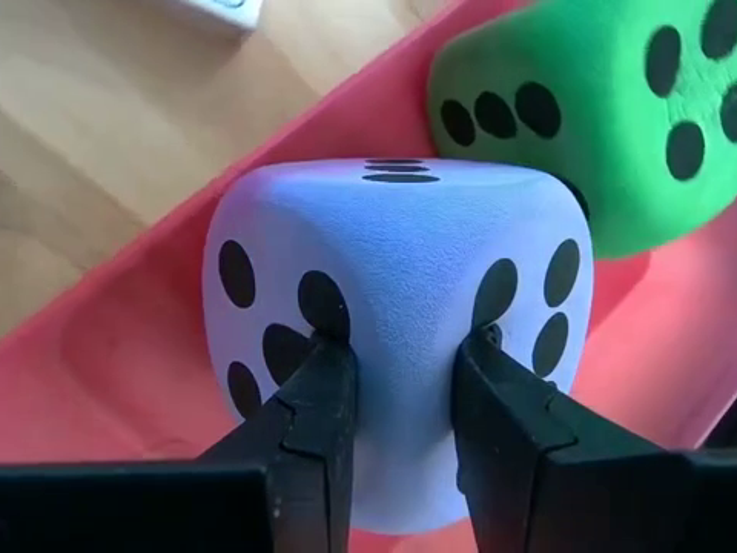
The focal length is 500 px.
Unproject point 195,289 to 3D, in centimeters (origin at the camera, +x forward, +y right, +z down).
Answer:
(15.9, -5.5, 0.4)

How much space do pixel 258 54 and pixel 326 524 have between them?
0.150m

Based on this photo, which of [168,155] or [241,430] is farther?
[168,155]

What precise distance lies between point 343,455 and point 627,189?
9.7cm

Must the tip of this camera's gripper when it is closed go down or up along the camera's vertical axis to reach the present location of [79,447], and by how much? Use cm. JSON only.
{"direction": "down", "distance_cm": 3.5}

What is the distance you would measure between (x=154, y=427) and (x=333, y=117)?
0.119 m

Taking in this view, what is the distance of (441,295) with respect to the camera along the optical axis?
0.084 metres

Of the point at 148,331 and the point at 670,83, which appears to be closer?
the point at 670,83

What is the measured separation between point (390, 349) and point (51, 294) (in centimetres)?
12.0

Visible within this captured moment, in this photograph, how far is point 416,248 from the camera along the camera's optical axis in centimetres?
8.3

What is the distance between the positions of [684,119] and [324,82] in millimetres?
111

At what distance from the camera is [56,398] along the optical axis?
146mm

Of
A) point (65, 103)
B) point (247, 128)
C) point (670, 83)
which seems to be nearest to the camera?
point (670, 83)

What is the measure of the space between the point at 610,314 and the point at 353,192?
0.713 feet

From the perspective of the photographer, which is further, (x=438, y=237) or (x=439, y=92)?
(x=439, y=92)

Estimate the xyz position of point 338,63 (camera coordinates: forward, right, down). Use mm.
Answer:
(177, -11, -76)

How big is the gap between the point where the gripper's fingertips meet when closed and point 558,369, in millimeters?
41

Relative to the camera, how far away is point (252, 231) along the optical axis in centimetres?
10.1

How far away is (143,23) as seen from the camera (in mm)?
149

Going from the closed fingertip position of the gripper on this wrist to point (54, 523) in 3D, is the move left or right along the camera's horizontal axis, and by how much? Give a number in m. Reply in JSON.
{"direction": "left", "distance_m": 0.031}

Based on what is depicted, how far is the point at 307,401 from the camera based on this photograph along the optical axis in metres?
0.072

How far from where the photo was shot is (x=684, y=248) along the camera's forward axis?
0.260m

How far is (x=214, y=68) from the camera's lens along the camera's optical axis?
16.0 centimetres

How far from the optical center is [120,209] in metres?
0.155

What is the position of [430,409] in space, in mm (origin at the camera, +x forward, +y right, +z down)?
(89, 11, 23)

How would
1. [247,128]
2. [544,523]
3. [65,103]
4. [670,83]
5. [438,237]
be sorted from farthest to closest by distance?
1. [247,128]
2. [65,103]
3. [670,83]
4. [438,237]
5. [544,523]

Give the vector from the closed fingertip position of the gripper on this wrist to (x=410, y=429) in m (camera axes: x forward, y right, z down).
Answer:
(-0.021, -0.002, 0.009)
